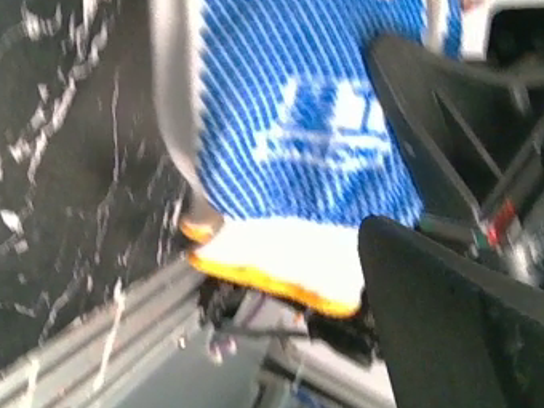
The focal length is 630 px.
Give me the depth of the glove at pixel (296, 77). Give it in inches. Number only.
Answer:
8.5
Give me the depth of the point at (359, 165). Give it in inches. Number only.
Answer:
9.5
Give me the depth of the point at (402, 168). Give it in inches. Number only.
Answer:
9.9
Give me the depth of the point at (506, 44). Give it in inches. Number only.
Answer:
13.5
